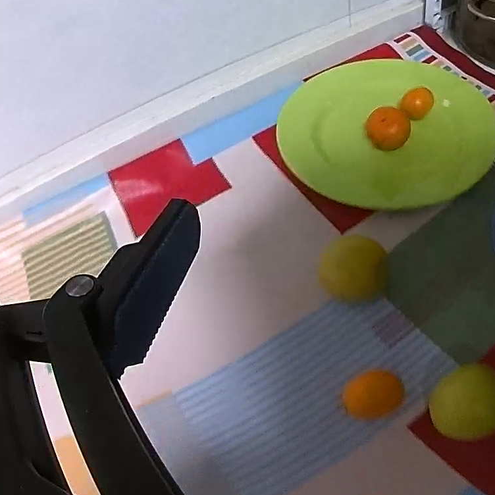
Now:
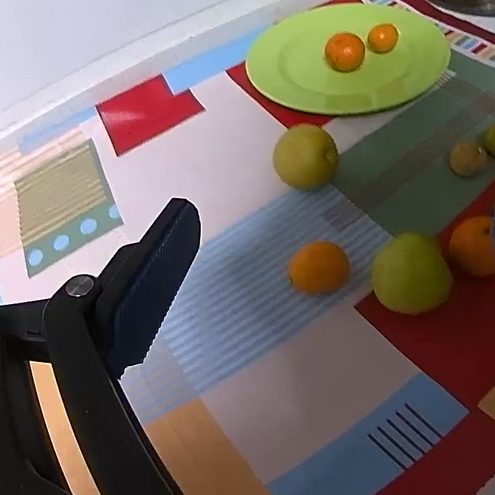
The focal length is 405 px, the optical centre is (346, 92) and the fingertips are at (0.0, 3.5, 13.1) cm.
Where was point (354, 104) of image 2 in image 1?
[399, 193]
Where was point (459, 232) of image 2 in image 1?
out of view
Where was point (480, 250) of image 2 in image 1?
out of view
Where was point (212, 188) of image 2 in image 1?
[246, 289]
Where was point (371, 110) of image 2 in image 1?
[421, 206]
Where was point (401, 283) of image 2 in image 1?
[458, 409]
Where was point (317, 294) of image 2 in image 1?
[368, 416]
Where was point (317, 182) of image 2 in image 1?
[363, 290]
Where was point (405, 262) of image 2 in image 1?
[462, 388]
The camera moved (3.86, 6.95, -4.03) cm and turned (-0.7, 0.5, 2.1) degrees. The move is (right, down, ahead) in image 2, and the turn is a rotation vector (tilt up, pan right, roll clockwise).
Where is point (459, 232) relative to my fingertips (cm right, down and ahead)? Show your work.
Match in image 1: out of view, so can't triangulate
Depth by eye ≈ 23.6 cm
Right of the camera ≈ 7.0 cm
Down from the camera ≈ 8.7 cm
From the fingertips = (right, down, depth) − fingertips = (7.0, 8.7, 23.6) − (0.0, 3.5, 13.1) = (7.0, 5.2, 10.5) cm
Is that point where the fingertips would close? no
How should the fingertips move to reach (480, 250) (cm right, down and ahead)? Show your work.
Match in image 1: out of view, so can't triangulate
Depth by eye ≈ 22.1 cm
Right of the camera ≈ 8.0 cm
Down from the camera ≈ 9.5 cm
From the fingertips = (right, down, depth) − fingertips = (8.0, 9.5, 22.1) − (0.0, 3.5, 13.1) = (8.0, 6.0, 9.0) cm
Is that point where the fingertips would close? no
